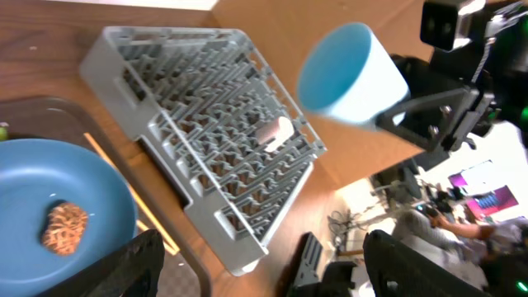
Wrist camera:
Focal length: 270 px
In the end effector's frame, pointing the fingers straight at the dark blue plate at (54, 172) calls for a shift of 28 cm left and 11 cm down.
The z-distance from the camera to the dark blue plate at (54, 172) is 35 cm.
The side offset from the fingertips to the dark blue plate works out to 28 cm left.
